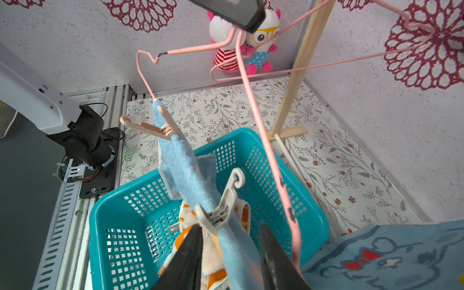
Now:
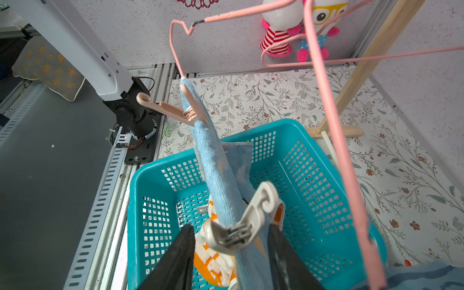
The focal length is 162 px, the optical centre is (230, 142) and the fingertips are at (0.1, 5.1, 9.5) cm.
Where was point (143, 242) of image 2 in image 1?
[111, 277]
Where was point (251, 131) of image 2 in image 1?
[214, 143]
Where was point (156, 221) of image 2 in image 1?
[124, 252]
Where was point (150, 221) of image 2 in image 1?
[117, 253]
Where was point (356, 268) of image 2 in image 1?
[310, 244]
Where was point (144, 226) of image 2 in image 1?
[111, 260]
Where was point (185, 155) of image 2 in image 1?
[149, 177]
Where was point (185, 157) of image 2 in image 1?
[149, 179]
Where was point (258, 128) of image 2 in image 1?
[220, 139]
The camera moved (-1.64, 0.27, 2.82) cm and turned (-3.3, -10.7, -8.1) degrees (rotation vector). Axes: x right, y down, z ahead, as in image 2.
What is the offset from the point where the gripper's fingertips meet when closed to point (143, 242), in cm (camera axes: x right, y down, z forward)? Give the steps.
Same point in image 1: (111, 277)
Lens distortion: small
With the camera's turn undone = (111, 277) rotated by (3.3, 10.7, 8.1) degrees = (142, 235)
Parallax in y = 235 - 242 = -7 px, too small to triangulate
Estimated depth ≈ 25.3 cm
Right of the camera ≈ -13.5 cm
Down from the camera ≈ 14.7 cm
From the fingertips = (right, down, depth) - fingertips = (-13.5, 14.7, 25.3) - (0.1, 5.1, 9.5) = (-13.6, 9.6, 15.8) cm
Between the fingers? no
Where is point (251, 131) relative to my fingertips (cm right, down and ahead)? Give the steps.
Same point in image 1: (214, 143)
Lens distortion: small
With the camera's turn undone = (214, 143) rotated by (3.3, 10.7, 8.1) degrees = (245, 134)
Parallax in x = 245 - 251 = -6 px, too small to triangulate
Estimated depth ≈ 34.1 cm
Right of the camera ≈ 4.5 cm
Down from the camera ≈ -2.0 cm
From the fingertips = (right, down, depth) - fingertips = (4.5, -2.0, 34.1) - (0.1, 5.1, 9.5) = (4.4, -7.1, 24.6) cm
Between the fingers? no
